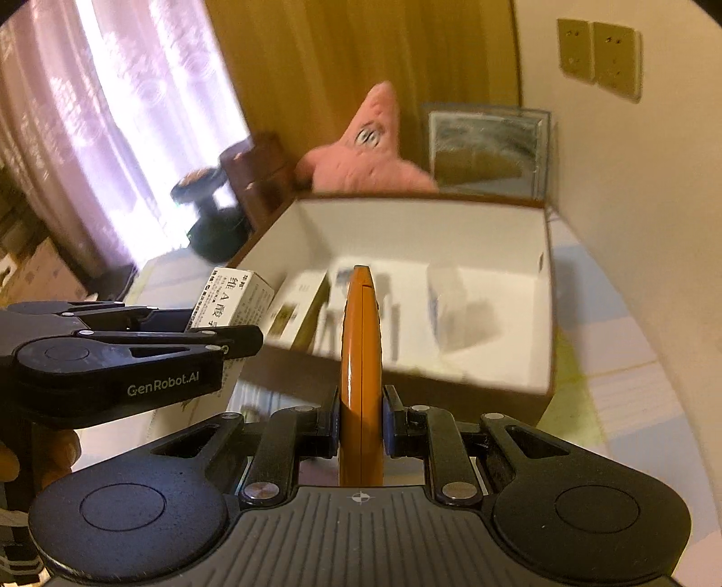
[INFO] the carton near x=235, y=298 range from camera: 0.189 metres.
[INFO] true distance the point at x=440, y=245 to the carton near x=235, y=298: 0.312 metres.
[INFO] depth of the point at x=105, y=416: 0.078 metres.
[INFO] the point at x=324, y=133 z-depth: 0.528 metres.
